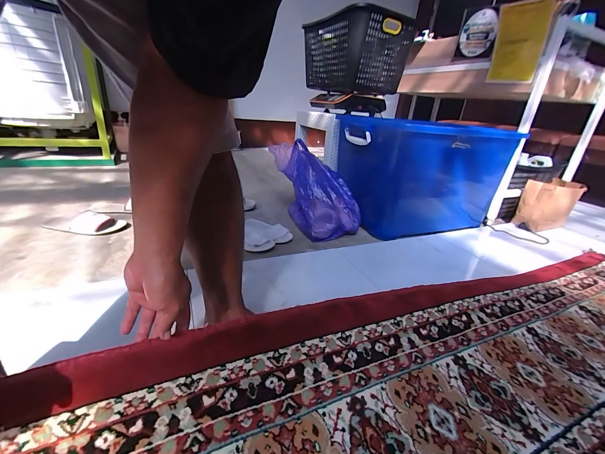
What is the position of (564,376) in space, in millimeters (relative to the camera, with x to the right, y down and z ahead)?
(529, 302, 567)

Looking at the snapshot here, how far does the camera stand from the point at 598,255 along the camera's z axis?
1.230 metres

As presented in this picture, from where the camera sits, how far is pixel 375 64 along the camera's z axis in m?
1.513

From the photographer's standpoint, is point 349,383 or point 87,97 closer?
point 349,383

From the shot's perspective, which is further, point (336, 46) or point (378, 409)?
point (336, 46)

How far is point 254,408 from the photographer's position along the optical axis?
0.417 m

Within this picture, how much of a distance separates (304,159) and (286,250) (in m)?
0.442

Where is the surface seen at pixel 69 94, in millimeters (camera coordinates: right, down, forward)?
(-1450, -825, 1742)

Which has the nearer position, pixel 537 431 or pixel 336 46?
pixel 537 431

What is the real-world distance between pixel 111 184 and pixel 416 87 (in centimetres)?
193.9

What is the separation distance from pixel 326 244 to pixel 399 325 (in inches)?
21.32

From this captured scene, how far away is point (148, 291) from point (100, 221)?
2.761 ft

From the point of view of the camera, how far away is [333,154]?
1.409 m

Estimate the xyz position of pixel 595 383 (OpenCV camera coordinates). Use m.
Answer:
(0.587, 0.313, 0.562)

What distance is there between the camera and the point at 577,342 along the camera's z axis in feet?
2.189

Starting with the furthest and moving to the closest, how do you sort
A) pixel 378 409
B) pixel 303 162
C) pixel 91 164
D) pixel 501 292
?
1. pixel 91 164
2. pixel 303 162
3. pixel 501 292
4. pixel 378 409

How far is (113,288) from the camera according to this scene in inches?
28.16

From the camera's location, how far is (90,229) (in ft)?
3.193

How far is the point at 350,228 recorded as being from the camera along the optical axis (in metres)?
1.136

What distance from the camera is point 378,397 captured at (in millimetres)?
477

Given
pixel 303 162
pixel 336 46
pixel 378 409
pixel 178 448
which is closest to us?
pixel 178 448

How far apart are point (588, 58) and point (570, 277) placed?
1.193 metres

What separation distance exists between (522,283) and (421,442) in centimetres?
79.2
